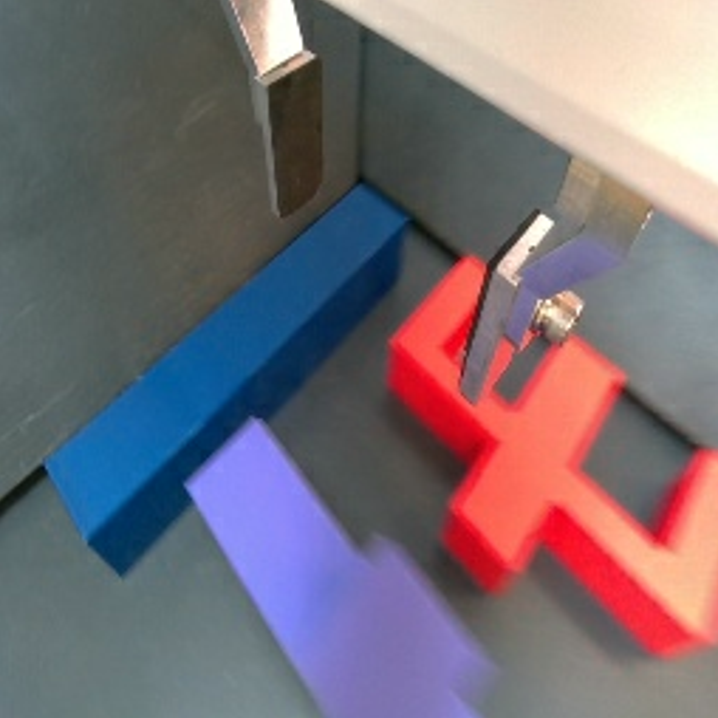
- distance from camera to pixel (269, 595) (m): 0.13
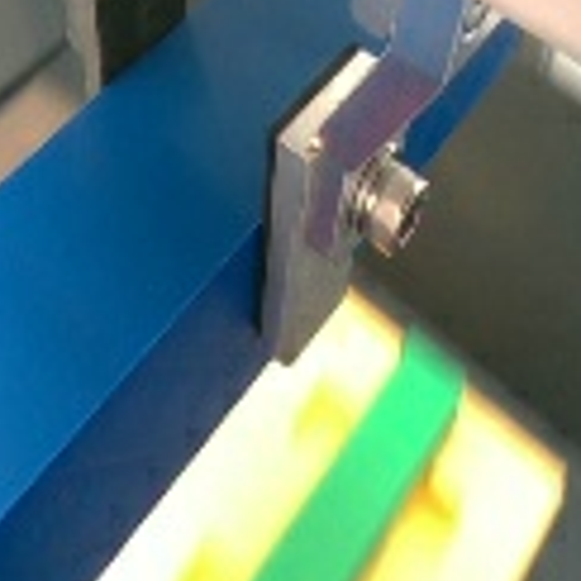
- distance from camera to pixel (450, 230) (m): 0.48
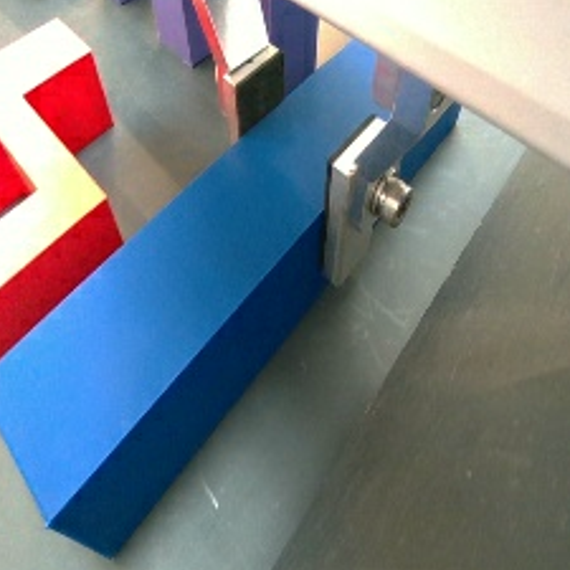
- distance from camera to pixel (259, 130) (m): 0.14
